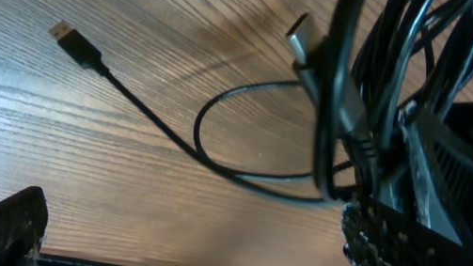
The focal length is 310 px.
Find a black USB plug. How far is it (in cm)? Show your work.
Pixel: (75, 44)
Opposite edges: (54, 25), (105, 73)
Apparent span = √((105 − 54)² + (73 − 25)²) = 70 px
Actual span ≈ 5.2 cm
Distance = focal length × actual span / apparent span = 310 × 5.2 / 70 = 23.0 cm
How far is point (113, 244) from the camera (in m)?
0.371
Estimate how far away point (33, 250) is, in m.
0.089
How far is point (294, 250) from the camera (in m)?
0.497
